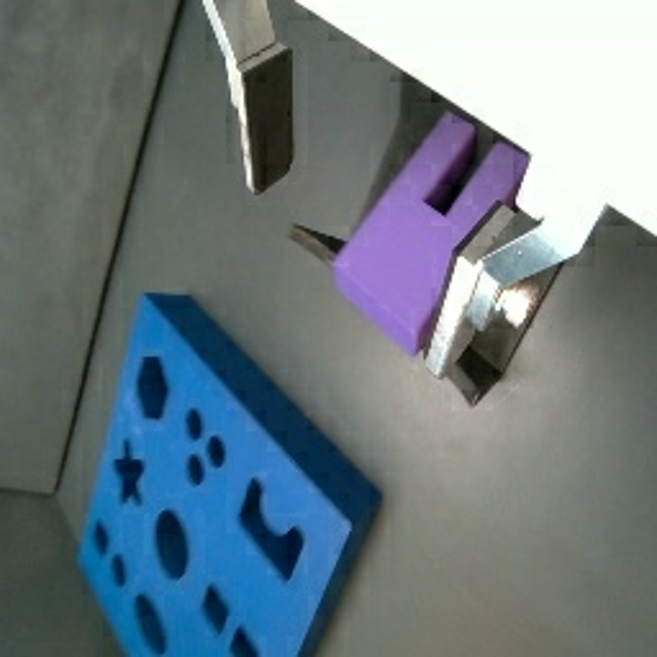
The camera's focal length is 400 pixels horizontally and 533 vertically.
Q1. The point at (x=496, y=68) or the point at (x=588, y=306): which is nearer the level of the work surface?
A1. point at (x=588, y=306)

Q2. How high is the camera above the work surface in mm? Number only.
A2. 260

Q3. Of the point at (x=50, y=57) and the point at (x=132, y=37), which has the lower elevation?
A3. point at (x=132, y=37)

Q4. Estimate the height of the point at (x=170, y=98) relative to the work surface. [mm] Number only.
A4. 0

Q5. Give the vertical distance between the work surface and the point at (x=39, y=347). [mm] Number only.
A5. 42

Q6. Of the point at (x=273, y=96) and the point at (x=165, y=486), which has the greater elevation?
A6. point at (x=273, y=96)

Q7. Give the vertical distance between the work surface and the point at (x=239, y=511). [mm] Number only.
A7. 49

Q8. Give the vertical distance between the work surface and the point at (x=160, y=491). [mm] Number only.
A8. 49

